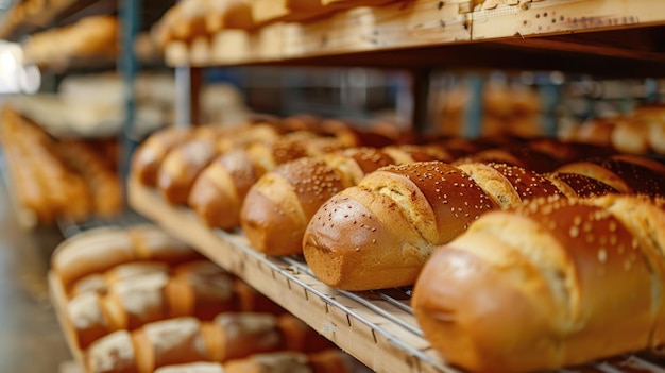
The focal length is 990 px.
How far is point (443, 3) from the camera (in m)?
0.943
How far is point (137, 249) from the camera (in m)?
1.352
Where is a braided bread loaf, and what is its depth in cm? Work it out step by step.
Position in the image: (310, 190)
Opposite edges: (242, 226), (438, 148)
Size in the image = sqrt((438 - 242)**2 + (226 - 148)**2) = 211 px
Actual size ~ 21.4 cm
Depth = focal length * actual size / size in the image = 990 * 21.4 / 211 = 100.4 cm
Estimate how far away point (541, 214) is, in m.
0.818
